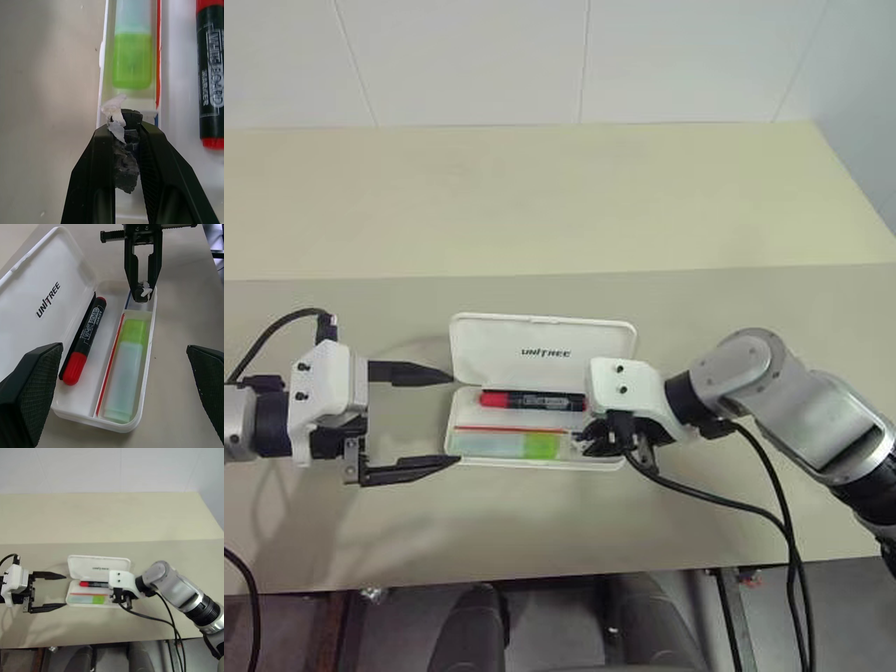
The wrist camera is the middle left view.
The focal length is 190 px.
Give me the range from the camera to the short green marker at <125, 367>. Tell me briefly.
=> 0.193 m or so.
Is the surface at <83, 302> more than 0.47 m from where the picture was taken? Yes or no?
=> No
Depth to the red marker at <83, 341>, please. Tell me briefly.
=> 0.205 m.
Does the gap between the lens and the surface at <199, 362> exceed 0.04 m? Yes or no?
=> Yes
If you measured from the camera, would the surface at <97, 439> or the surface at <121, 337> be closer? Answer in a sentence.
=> The nearer one is the surface at <97, 439>.
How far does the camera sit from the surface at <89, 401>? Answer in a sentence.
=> The camera is 0.175 m from the surface at <89, 401>.
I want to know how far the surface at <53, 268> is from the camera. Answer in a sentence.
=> It's about 0.198 m away.
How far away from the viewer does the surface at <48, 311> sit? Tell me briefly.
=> 0.191 m or so.
